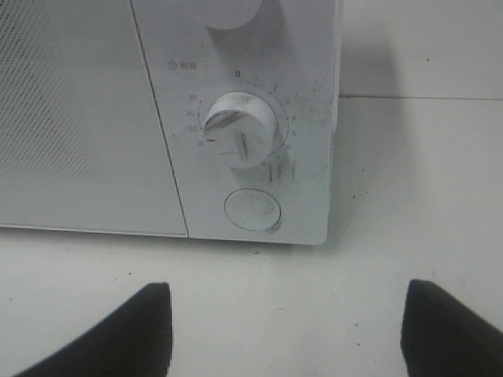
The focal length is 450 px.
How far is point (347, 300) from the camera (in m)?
0.281
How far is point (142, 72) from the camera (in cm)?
22.8
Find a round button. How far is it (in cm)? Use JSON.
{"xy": [251, 209], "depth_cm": 27.9}
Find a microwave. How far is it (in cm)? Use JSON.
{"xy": [177, 118], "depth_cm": 24.3}
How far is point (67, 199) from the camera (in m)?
0.292
